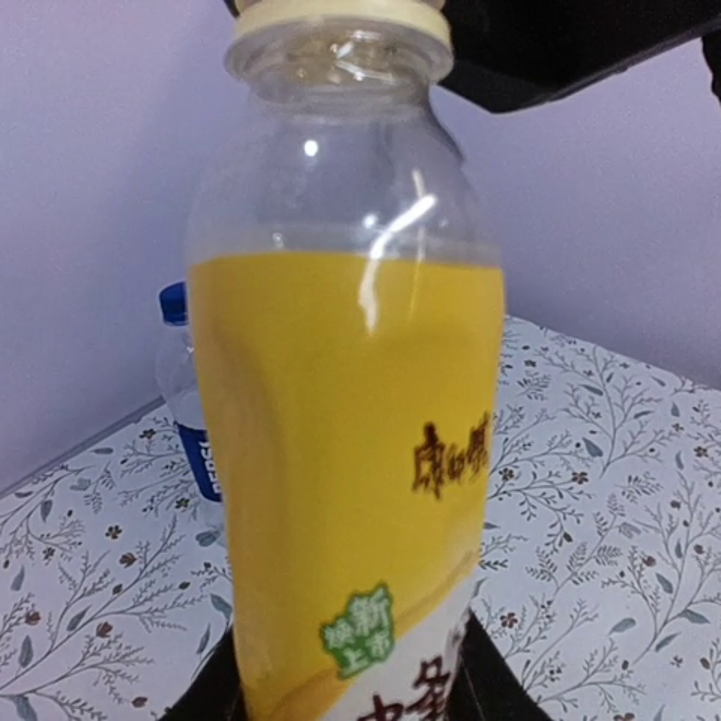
If the cap @ 173,307 were nudged slightly to the left in the image, would the gap between it and the bottle @ 347,278 in the photo shrink?

No.

In image terms, which way, right or left, should the gripper shift to go from the bottle @ 347,278 over to the cap @ 173,307?

Left.

